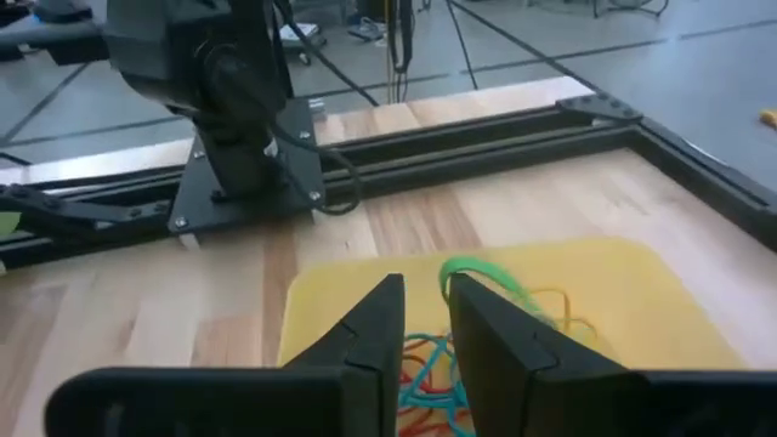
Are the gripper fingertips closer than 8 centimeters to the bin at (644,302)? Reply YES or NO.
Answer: NO.
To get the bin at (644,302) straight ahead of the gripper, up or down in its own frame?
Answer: Down.
